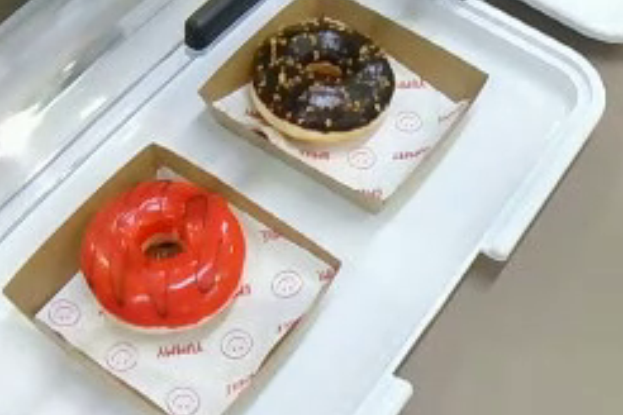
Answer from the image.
Edge to edge, the chocolate donut located at (322,82) spans 4in.
In reality, the red-glazed donut located at (163,246) is 4in wide.
The direct distance between the red-glazed donut located at (163,246) and the chocolate donut located at (322,82) works out to 6in.
